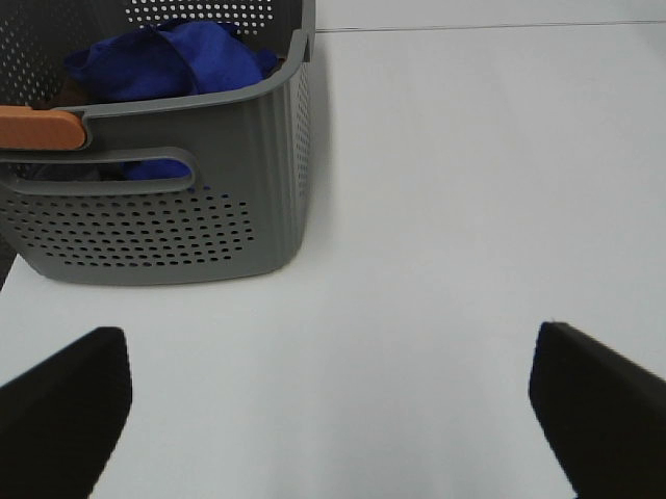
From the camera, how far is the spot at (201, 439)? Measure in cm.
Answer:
35.1 centimeters.
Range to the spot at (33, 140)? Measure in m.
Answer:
0.284 meters.
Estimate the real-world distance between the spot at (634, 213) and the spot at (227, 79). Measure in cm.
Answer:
39.3 centimeters.
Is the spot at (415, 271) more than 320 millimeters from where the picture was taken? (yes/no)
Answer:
Yes.
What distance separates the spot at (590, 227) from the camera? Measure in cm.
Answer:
46.6 centimeters.
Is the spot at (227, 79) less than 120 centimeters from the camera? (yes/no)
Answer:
Yes.
